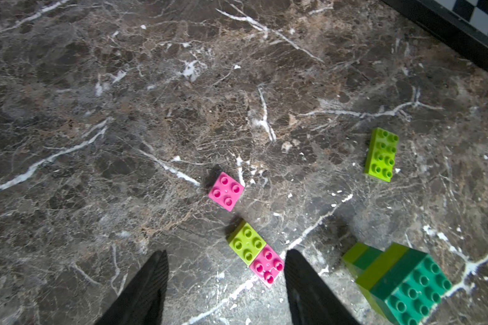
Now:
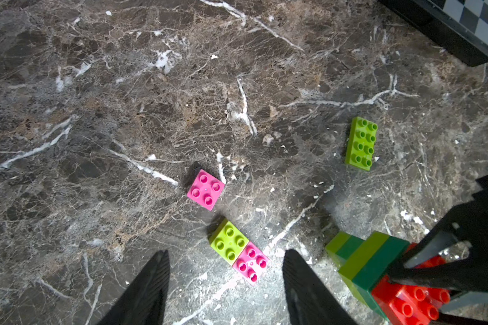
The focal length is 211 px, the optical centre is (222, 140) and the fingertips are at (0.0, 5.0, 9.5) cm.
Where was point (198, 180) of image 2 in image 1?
[219, 182]
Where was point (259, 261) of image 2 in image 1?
[275, 264]
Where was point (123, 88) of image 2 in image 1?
[154, 94]
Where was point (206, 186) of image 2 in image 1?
[226, 187]
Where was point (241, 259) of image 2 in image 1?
[258, 260]
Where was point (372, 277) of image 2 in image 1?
[391, 288]
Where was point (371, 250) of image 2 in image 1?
[390, 261]
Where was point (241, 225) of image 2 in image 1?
[258, 228]
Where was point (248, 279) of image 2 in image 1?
[264, 281]
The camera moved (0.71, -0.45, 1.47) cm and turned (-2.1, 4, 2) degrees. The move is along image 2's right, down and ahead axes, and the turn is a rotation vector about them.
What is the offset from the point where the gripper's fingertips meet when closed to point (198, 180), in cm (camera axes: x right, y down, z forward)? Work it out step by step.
Same point in image 1: (219, 182)
Lens distortion: small
Corrected for the turn = (219, 182) rotated by (2.1, -4, -2) degrees = (206, 174)
Parallax in x = 206 - 198 = 8 px, too small to triangulate
Depth by eye ≈ 22.9 cm
Right of the camera ≈ -2.6 cm
Down from the camera ≈ 4.1 cm
Offset = (right, down, depth) - fingertips = (-2.6, 4.1, 22.9) - (0.0, 5.0, 9.5) = (-2.6, -0.9, 13.4) cm
Is that point where the fingertips would close? no
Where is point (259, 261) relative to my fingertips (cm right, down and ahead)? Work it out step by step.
Same point in image 1: (275, 264)
Lens distortion: small
Corrected for the turn = (275, 264) rotated by (2.1, -4, -2) degrees = (263, 250)
Parallax in y = 250 - 261 = -11 px
Pixels from centre = 250 - 140 = 110 px
Depth = (focal length × move down - pixels from centre × move ahead) / parallax = (211 × (-0.45) - 110 × 1.47) / (-11) = (-94.95 - 161.7) / (-11) = -256.65 / (-11) = 23.3 cm
Right of the camera ≈ 4.0 cm
Down from the camera ≈ 12.6 cm
Offset = (right, down, depth) - fingertips = (4.0, 12.6, 23.3) - (0.0, 5.0, 9.5) = (4.0, 7.6, 13.8) cm
Is that point where the fingertips would close? no
